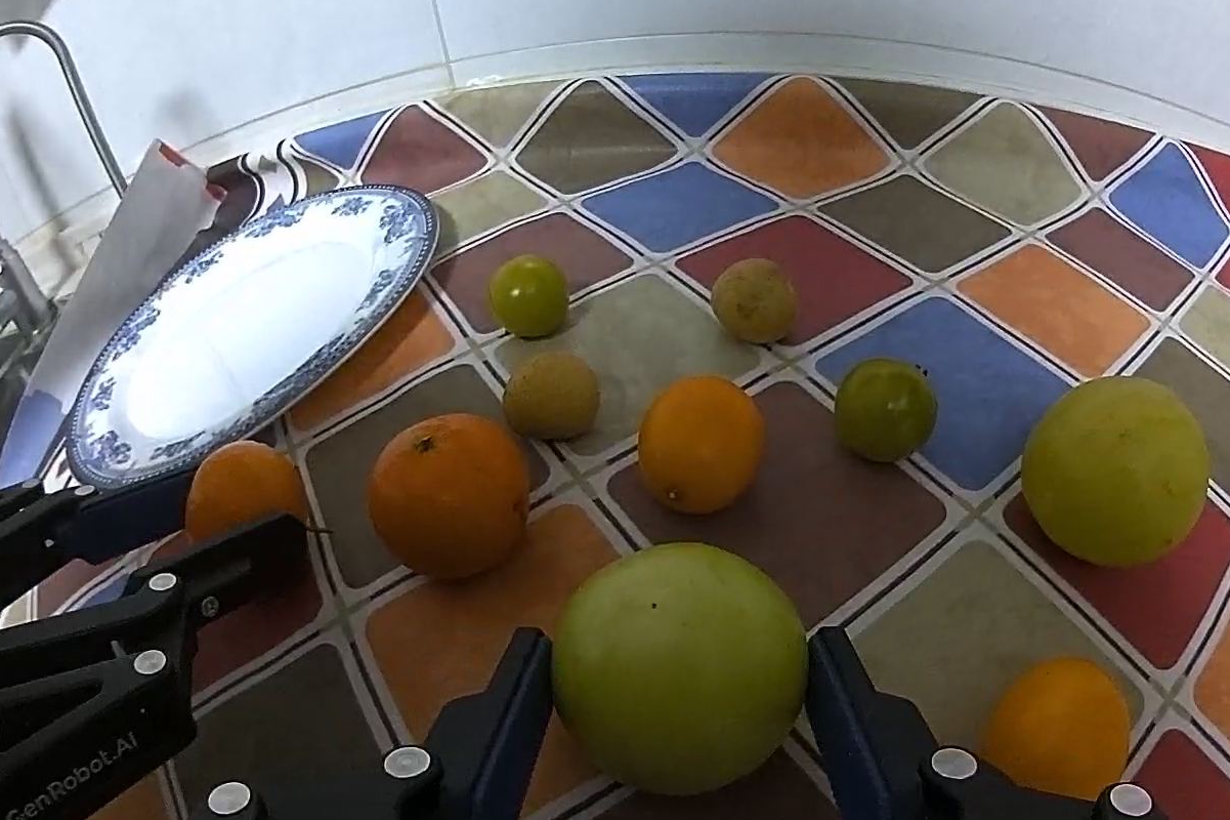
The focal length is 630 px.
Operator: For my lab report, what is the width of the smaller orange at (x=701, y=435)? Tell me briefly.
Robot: My estimate is 30 mm.
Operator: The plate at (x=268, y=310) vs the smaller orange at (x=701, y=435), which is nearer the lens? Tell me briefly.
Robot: Should be the smaller orange.
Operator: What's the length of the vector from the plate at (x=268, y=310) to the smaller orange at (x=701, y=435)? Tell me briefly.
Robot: The distance is about 233 mm.
